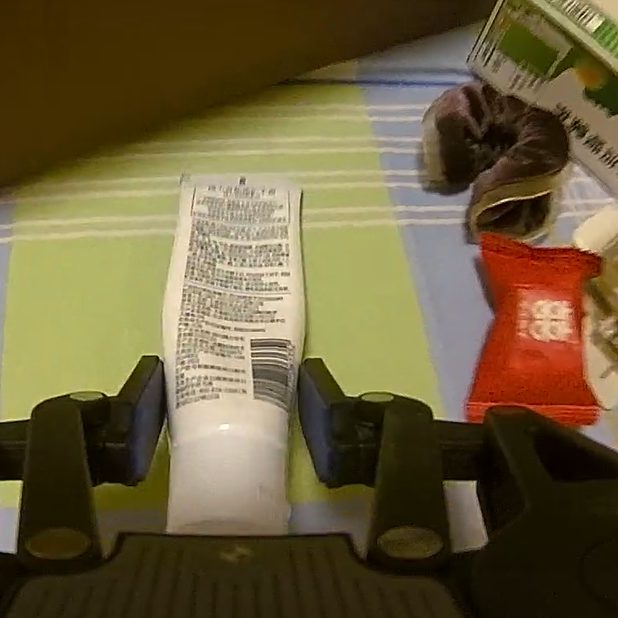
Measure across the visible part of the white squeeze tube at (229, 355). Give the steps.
Physical span ≈ 3.6 cm
Edge pixels: (164, 355), (300, 355)
Apparent span = 300 − 164 = 136 px
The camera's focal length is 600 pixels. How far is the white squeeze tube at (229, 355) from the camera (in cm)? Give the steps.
Distance = focal length × physical span / apparent span = 600 × 3.6 / 136 = 15.9 cm
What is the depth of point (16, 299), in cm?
20.3
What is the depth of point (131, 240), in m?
0.218
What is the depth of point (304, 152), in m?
0.243
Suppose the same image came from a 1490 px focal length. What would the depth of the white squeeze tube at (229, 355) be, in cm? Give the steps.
Distance = focal length × physical span / apparent span = 1490 × 3.6 / 136 = 39.4 cm
